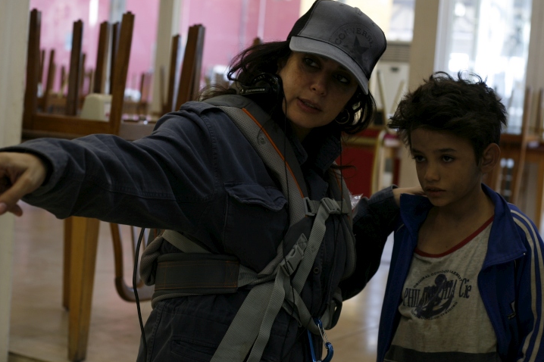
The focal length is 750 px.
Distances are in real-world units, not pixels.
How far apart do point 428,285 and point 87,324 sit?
48.7 inches

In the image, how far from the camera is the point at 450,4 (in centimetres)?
491

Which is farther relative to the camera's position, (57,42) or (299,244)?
(57,42)

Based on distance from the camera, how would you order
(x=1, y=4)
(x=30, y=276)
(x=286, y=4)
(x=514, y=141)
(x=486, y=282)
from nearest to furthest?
(x=486, y=282), (x=1, y=4), (x=30, y=276), (x=514, y=141), (x=286, y=4)

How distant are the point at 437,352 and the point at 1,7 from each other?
4.80 feet

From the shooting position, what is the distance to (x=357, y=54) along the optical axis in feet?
3.91

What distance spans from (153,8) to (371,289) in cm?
1102

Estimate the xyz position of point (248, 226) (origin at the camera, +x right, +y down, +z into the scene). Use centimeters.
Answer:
(-3, 6, 106)

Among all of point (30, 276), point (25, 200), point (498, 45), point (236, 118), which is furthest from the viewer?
point (498, 45)

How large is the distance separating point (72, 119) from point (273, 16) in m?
10.7

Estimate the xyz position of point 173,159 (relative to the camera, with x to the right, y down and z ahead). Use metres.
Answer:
(-0.13, -0.03, 0.96)

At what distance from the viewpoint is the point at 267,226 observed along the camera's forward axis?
1086 mm

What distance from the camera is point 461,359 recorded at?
4.34 feet

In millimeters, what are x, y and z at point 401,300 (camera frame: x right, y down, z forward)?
(241, 221, 1402)

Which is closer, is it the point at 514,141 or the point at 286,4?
the point at 514,141

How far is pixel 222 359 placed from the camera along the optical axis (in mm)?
1077

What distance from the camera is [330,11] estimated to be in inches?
47.4

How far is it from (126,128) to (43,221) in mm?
2709

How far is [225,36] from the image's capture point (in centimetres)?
1311

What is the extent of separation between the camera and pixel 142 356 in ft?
3.79

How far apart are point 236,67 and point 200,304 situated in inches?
16.0

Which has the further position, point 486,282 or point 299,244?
point 486,282

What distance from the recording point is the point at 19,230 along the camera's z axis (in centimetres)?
436
